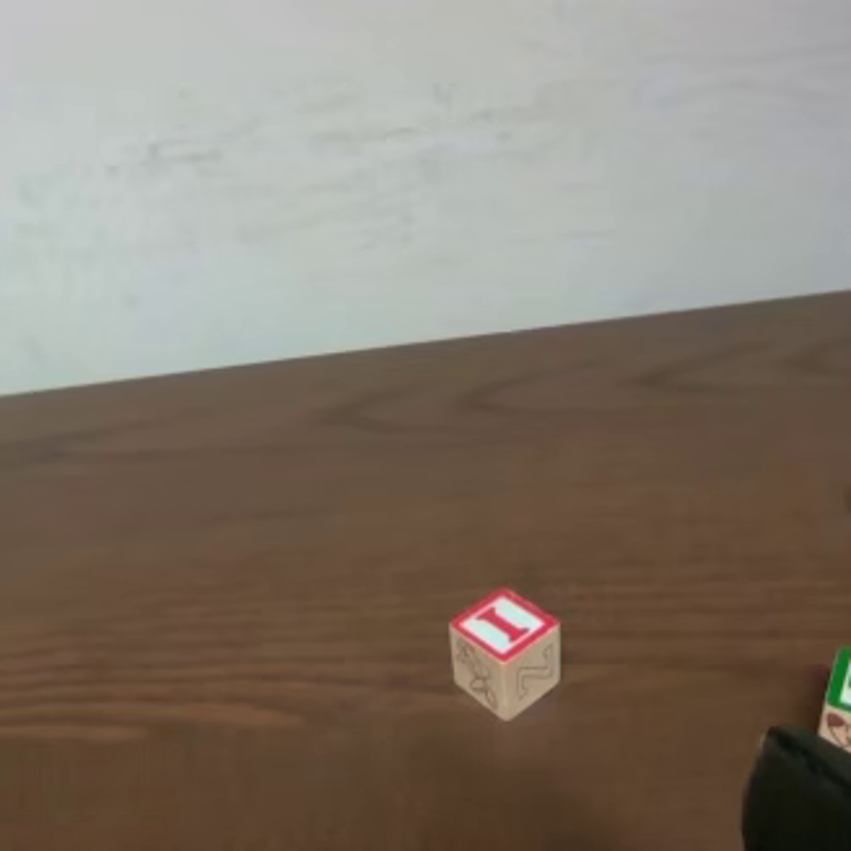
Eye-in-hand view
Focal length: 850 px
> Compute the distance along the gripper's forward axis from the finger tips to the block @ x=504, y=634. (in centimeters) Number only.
17.7
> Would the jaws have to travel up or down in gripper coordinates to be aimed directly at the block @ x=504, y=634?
down
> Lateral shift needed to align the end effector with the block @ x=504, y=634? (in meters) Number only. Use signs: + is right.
0.056
